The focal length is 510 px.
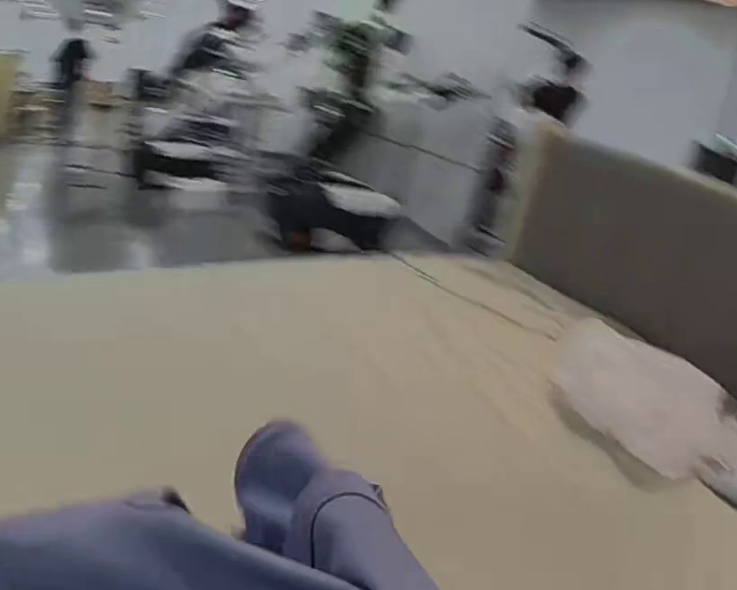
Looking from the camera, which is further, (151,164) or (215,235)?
(151,164)

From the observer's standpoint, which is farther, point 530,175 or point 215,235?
point 215,235

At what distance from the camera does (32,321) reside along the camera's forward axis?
0.640 meters

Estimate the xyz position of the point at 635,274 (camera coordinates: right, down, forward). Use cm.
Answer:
(52.2, -5.8, 92.9)

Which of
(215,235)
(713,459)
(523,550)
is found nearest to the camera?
(523,550)

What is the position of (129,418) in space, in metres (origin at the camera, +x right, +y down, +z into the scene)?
(-0.245, 0.115, 0.475)

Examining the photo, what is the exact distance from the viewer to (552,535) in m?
0.401

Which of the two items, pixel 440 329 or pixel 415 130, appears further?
pixel 415 130

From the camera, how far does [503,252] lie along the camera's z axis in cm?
126.7

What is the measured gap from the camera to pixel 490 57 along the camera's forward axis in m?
2.742

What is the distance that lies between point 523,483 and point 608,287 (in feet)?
2.141

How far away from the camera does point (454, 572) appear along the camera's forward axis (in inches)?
13.82

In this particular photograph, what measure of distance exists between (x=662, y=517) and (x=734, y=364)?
0.471 meters

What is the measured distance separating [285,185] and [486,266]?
1740 mm

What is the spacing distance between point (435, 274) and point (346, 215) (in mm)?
1657

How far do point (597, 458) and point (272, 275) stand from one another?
0.621m

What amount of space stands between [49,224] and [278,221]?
1.637m

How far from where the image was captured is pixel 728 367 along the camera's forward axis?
2.476ft

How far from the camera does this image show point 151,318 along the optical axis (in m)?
0.693

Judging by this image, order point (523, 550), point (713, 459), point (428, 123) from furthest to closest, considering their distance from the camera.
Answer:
1. point (428, 123)
2. point (713, 459)
3. point (523, 550)

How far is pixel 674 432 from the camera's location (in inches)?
21.11

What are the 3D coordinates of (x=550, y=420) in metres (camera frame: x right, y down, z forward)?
(0.223, 0.149, 0.586)

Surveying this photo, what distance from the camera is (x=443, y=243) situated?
125.47 inches
